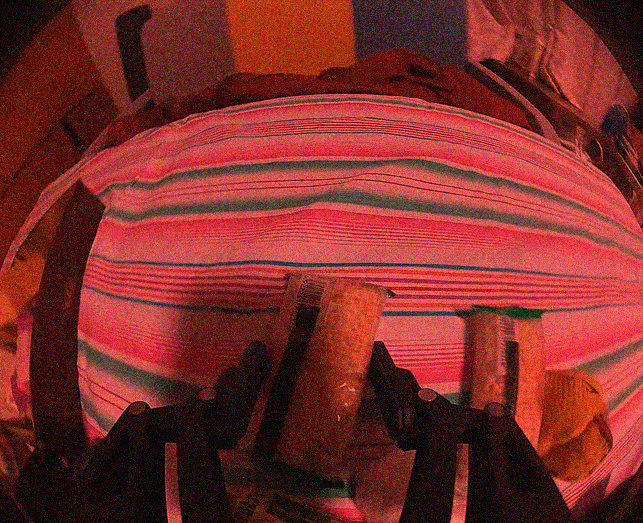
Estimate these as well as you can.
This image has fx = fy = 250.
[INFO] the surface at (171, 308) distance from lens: 144 mm
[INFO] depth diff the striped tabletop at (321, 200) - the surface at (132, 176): -52 mm
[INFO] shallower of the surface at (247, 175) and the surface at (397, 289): the surface at (397, 289)
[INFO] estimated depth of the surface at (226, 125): 236 mm
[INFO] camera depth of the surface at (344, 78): 320 mm
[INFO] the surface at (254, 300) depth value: 142 mm
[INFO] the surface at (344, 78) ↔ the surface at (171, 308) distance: 434 mm
